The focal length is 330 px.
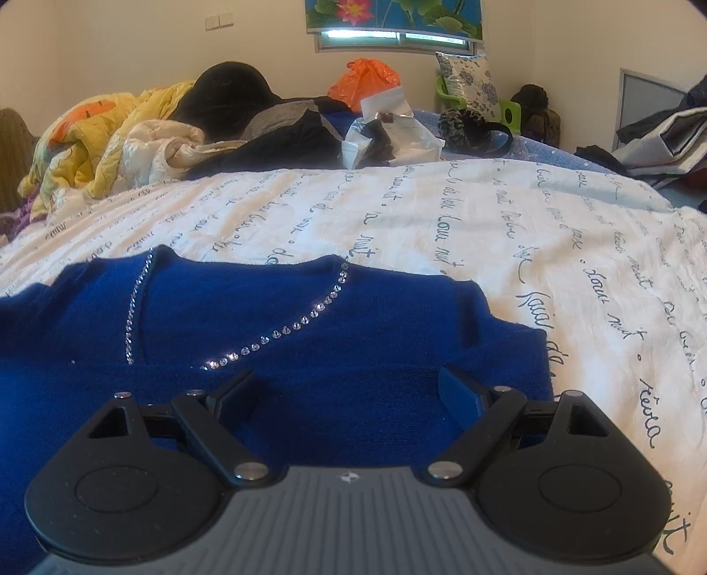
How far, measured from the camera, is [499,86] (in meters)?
2.02

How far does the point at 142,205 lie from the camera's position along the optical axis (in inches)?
18.13

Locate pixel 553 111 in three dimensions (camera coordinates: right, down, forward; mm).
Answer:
(1570, -1445, 1912)

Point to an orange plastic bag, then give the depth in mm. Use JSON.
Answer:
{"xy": [367, 80], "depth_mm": 1166}

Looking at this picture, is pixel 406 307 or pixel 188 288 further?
pixel 188 288

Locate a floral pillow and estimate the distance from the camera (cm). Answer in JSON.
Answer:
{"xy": [473, 80], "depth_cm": 178.0}

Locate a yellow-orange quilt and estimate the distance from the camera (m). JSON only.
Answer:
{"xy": [102, 133], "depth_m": 0.595}

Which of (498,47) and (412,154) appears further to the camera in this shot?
(498,47)

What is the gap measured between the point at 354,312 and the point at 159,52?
2257 mm

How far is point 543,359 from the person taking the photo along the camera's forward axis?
0.480 feet

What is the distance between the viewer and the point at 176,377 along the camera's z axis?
0.15 metres

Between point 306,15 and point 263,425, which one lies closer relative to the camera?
point 263,425

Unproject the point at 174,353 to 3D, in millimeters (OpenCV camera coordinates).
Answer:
(-110, 35, 181)

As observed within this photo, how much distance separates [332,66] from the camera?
1.74 metres

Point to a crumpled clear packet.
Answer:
(389,137)

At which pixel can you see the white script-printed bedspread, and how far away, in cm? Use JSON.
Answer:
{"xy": [442, 212], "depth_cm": 32.4}

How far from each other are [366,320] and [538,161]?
1.985 ft

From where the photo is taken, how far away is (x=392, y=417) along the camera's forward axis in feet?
0.46

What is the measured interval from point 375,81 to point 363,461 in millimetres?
1426

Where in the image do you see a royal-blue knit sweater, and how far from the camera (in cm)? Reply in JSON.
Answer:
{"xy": [274, 319], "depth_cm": 20.1}

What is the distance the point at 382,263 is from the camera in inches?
9.93

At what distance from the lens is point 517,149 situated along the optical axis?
618mm

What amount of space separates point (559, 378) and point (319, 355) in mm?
133
